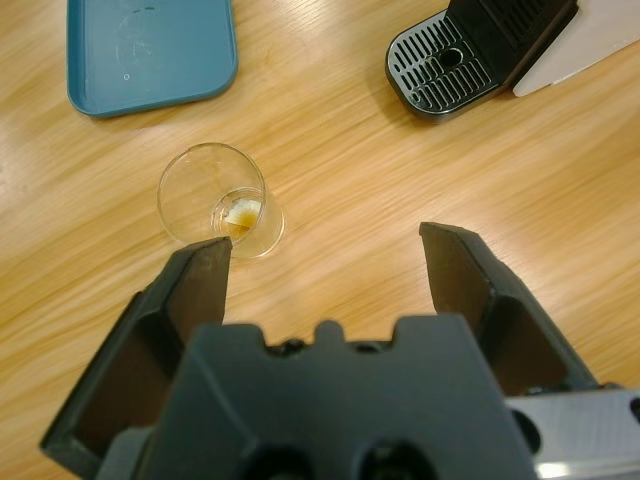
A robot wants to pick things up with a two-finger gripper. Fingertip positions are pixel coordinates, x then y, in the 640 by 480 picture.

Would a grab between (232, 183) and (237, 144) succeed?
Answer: Yes

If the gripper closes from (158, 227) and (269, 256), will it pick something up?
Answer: Yes

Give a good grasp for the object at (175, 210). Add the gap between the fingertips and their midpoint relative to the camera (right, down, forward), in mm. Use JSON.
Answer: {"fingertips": [[189, 256], [260, 156]], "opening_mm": 90, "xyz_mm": [-75, -39, 218]}

